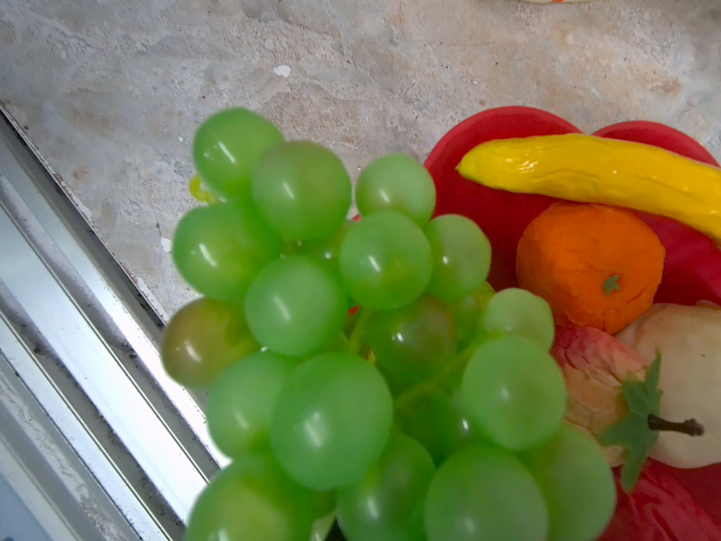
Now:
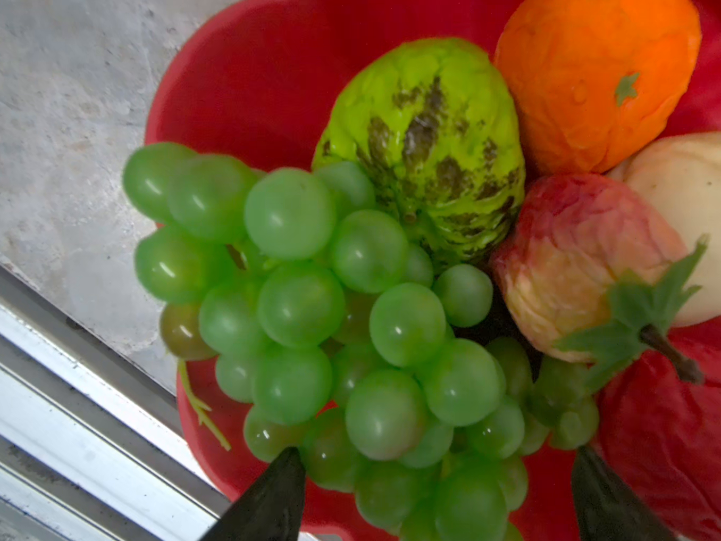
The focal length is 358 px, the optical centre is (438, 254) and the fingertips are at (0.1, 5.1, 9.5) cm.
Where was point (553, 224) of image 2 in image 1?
[568, 354]
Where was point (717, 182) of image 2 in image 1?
[709, 355]
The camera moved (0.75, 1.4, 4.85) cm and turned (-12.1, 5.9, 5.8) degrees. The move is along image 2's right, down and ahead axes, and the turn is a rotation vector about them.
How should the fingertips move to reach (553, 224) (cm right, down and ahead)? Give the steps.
In image 1: (568, 354)
Lens distortion: small, but non-square pixels can throw off triangulation
Depth by eye ≈ 9.9 cm
Right of the camera = (x - centre x) * depth / focal length = (553 - 438) * 9.9 / 358 = 3.2 cm
Down from the camera = (y - centre y) * depth / focal length = (224 - 254) * 9.9 / 358 = -0.8 cm
From the fingertips = (right, down, depth) - fingertips = (3.2, -0.8, 9.9) - (0.1, 5.1, 9.5) = (3.1, -5.9, 0.4) cm
Between the fingers? no
